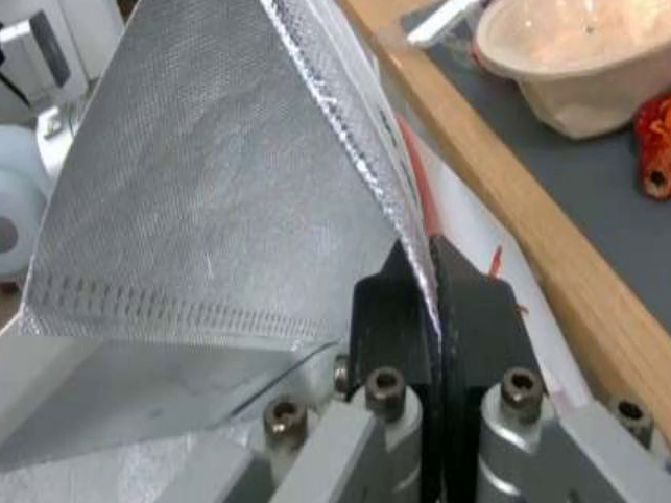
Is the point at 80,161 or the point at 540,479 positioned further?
the point at 80,161

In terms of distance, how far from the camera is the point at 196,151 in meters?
0.161

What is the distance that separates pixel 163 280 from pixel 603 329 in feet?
0.742

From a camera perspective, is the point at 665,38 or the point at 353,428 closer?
the point at 353,428

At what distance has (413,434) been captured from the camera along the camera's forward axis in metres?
0.089

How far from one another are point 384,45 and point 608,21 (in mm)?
232

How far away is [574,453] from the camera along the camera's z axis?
0.073 m

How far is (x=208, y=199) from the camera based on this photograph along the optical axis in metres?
0.170

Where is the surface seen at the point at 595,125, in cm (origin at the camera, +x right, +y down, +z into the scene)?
(19.0, -6.9, 35.1)

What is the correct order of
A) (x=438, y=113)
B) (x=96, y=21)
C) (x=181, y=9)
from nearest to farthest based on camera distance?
(x=181, y=9) < (x=438, y=113) < (x=96, y=21)

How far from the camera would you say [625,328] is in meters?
0.263

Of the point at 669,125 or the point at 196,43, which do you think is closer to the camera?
the point at 196,43

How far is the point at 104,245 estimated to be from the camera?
0.163m

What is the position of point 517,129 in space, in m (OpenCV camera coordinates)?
(0.149, -0.075, 0.401)

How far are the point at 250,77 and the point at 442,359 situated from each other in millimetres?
88

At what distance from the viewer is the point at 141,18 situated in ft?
0.457

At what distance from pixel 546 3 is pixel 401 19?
208 mm

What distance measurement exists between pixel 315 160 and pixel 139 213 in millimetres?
57

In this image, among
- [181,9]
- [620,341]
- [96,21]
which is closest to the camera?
[181,9]

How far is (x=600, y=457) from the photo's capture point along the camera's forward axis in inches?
2.72

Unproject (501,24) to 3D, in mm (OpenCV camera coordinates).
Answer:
(133, -136, 393)

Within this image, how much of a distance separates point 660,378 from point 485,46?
0.212 m

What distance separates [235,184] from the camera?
0.170m
